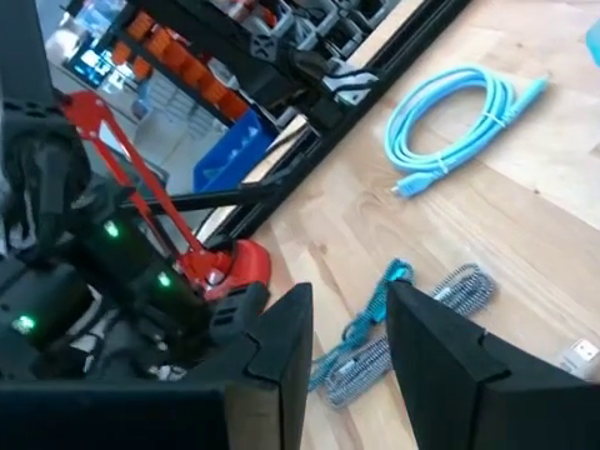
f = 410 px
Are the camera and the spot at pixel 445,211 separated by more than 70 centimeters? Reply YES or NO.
NO
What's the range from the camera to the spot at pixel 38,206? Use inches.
roughly 10.5 inches
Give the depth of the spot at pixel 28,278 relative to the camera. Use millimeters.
roughly 268 millimeters
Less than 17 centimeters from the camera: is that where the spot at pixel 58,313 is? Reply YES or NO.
NO
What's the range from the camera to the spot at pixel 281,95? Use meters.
roughly 0.531 meters
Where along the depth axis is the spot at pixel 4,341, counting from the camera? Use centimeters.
roughly 24.4 centimeters
